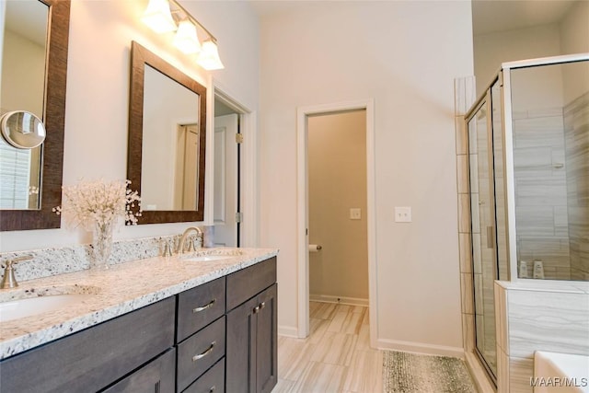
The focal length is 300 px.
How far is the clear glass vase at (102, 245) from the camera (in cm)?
117.2
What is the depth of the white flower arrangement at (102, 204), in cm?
114.2
